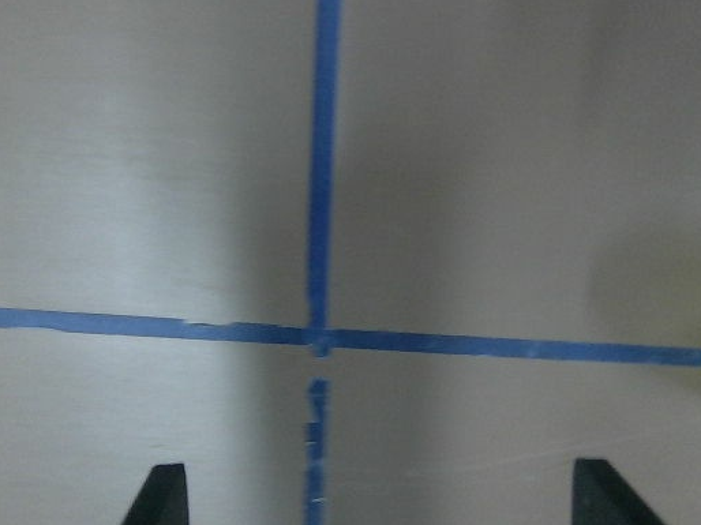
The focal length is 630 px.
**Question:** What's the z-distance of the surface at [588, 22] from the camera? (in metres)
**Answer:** 0.267 metres, roughly.

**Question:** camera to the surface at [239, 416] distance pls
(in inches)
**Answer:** Approximately 12.3 inches.

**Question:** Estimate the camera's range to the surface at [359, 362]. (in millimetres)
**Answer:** The surface at [359, 362] sits about 307 millimetres away.

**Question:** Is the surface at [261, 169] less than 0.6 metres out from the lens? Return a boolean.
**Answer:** true

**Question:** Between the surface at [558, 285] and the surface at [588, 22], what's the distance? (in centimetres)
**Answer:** The distance is about 11.7 centimetres.

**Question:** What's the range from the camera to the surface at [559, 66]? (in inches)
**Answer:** I'd estimate 10.7 inches.

